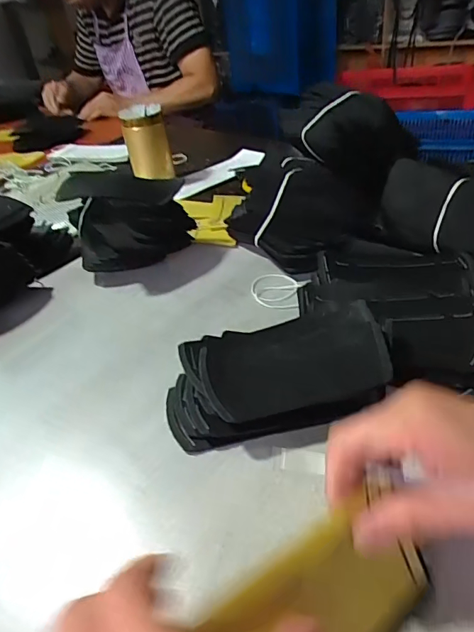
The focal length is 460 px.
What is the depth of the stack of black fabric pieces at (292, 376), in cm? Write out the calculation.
Edge pixels: (166, 408), (387, 346)
Physical span ~ 18.6 cm
Span in pixels = sqrt((387 - 166)**2 + (408 - 346)**2) = 230 px
Distance = focal length * physical span / span in pixels = 460 * 18.6 / 230 = 37.2 cm
